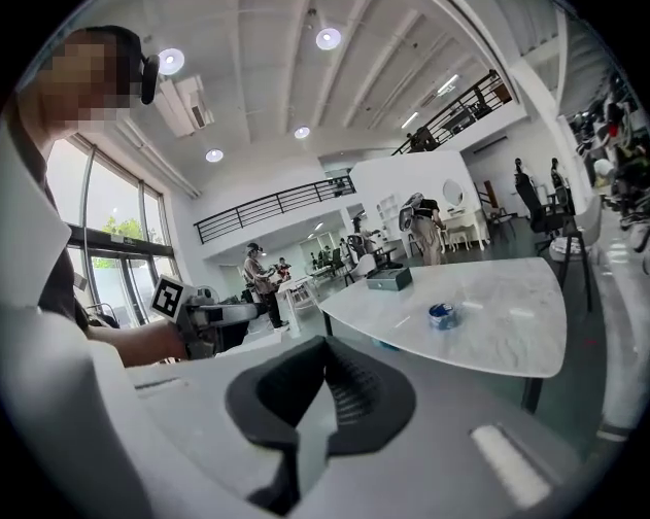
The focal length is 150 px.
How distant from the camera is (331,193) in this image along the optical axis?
19.069 feet

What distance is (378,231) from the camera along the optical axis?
5.200 m

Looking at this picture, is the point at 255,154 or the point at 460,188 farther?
the point at 255,154

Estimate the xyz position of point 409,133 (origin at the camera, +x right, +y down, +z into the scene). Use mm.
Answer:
(3471, -5190, 4864)

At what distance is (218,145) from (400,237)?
22.943ft

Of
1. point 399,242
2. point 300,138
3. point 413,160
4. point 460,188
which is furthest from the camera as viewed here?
point 300,138

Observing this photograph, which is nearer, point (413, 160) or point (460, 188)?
point (460, 188)

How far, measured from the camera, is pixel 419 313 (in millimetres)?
511

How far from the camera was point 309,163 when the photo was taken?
5.587 metres

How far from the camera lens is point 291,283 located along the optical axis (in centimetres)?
264.2

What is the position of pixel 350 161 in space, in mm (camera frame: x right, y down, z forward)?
(1259, -4817, 6806)

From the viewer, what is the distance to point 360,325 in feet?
1.997

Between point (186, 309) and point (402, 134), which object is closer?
point (186, 309)

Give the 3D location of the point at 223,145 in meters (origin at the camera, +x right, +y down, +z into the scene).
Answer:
(-3.692, -4.123, 4.269)

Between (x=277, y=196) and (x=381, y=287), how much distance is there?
17.757 feet

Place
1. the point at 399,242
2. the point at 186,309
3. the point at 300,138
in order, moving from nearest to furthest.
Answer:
the point at 186,309
the point at 399,242
the point at 300,138

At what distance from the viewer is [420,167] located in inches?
126.91

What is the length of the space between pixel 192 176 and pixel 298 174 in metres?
4.166

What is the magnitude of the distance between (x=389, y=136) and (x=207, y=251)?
9880 millimetres

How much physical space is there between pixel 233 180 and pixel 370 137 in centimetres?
653.7

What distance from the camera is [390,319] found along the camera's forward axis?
0.557 meters

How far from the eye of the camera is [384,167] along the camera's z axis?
421.3 cm

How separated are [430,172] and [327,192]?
3.699m
